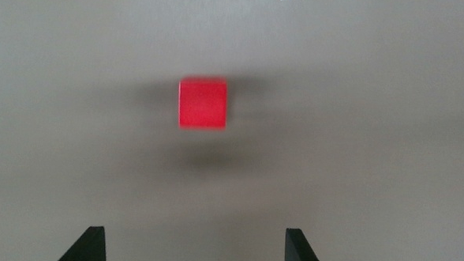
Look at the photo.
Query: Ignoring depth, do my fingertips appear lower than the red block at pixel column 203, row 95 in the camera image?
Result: yes
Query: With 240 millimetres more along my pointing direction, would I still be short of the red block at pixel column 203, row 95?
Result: no
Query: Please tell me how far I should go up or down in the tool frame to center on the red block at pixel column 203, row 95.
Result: up: 73 millimetres
